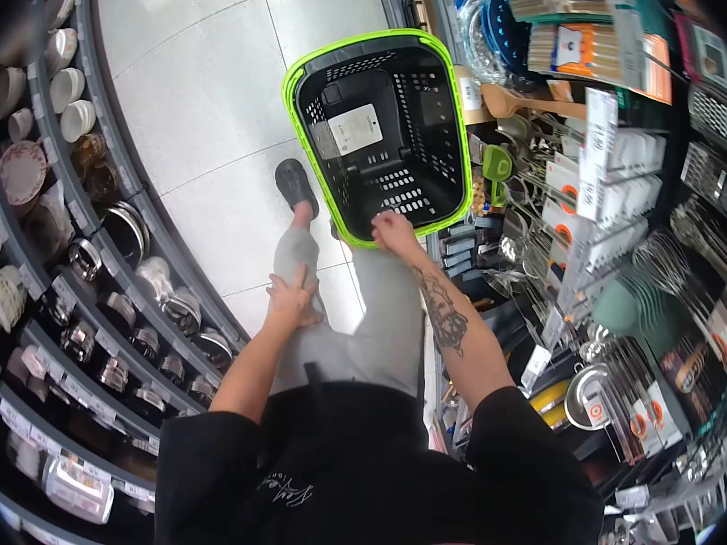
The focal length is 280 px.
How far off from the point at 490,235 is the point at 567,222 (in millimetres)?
618

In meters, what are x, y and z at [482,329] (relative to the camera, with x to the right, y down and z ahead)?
(0.166, 0.080, 0.362)

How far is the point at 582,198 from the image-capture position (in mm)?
296

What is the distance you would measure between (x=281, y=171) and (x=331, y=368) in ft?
2.439

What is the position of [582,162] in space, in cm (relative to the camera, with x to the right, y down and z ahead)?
(29.0, -14.7, 26.6)

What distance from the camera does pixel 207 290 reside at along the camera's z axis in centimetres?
116.7

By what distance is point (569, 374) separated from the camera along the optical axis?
706 mm

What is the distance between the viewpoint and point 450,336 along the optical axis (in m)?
0.387

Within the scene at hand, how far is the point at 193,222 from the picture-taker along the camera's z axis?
104.5 cm

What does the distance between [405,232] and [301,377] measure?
0.346 metres

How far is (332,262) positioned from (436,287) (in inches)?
34.73

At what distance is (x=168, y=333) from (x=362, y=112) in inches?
42.88

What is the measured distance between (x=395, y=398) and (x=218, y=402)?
36.0 cm

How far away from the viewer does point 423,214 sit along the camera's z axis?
787 mm

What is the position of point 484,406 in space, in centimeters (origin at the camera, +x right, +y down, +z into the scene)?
(14.7, 16.2, 29.0)

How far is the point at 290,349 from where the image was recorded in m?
0.524

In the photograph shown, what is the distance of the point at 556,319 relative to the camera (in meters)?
0.445

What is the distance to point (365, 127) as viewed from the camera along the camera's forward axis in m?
0.880
